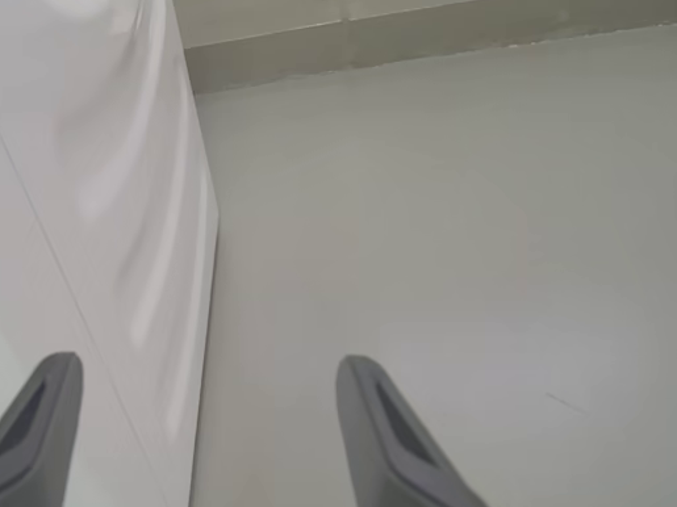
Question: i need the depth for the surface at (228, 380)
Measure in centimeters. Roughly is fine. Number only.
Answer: 53

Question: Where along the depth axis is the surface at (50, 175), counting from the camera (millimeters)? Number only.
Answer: 260

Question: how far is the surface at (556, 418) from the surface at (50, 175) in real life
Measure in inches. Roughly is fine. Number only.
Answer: 15

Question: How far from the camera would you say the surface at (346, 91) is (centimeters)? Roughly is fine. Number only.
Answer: 89

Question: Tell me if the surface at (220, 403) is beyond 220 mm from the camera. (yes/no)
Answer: Yes.

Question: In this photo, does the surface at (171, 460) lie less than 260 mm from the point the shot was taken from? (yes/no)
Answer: No.

